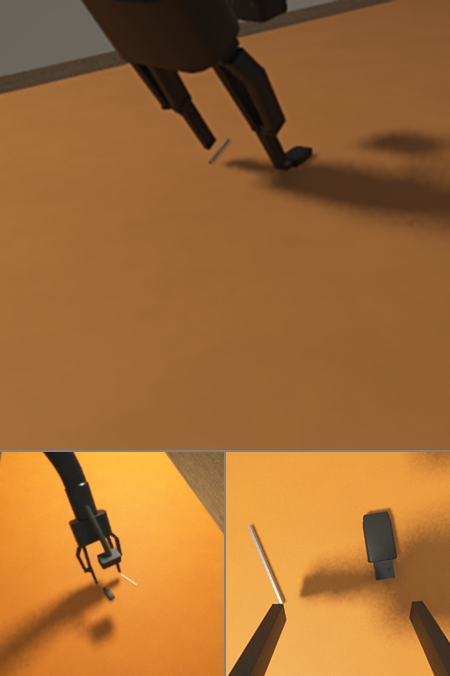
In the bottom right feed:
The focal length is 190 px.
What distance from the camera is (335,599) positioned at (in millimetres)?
125

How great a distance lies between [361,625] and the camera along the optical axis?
4.81 inches

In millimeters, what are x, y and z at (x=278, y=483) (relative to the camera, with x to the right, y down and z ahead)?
(-41, -56, 136)

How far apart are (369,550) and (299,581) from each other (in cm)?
5.1

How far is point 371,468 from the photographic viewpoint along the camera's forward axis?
5.14 inches

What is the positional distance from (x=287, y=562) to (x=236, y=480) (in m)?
0.070

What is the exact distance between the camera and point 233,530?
13.6cm

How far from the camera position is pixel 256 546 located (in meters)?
0.130

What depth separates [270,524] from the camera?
0.134 meters

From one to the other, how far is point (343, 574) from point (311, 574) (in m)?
0.021

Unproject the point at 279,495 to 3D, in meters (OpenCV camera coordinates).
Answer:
(-0.040, -0.048, 0.135)

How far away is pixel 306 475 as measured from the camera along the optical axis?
0.441 feet

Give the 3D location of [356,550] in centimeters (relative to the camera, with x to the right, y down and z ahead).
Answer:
(1.2, -0.9, 12.7)

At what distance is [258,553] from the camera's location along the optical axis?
0.133m

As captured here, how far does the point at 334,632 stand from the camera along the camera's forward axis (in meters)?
0.124
